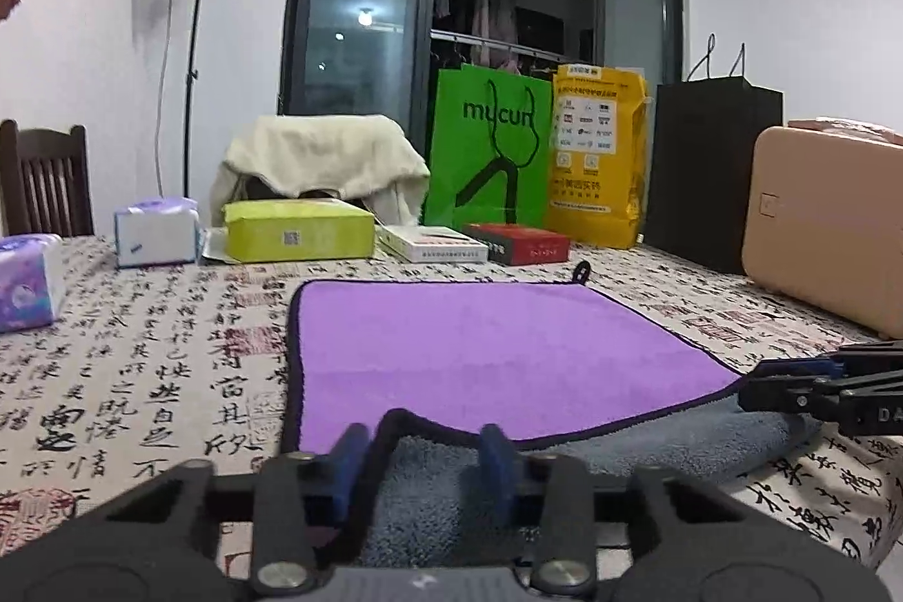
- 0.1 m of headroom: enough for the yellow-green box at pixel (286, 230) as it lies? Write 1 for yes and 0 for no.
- 1
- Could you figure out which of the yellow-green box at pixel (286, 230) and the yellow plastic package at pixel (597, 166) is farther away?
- The more distant is the yellow plastic package.
